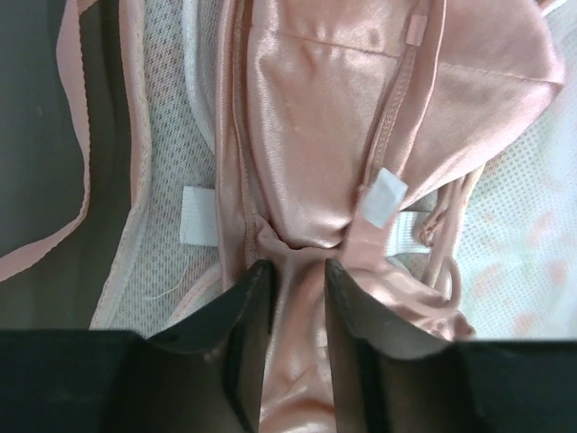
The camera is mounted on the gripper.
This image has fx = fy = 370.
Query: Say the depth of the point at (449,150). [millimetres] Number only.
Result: 143
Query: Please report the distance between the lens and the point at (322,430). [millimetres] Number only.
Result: 149
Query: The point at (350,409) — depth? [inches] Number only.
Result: 3
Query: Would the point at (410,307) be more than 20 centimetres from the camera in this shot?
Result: nope
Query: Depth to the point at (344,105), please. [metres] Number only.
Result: 0.13
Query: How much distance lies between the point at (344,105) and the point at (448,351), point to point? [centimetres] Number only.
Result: 11
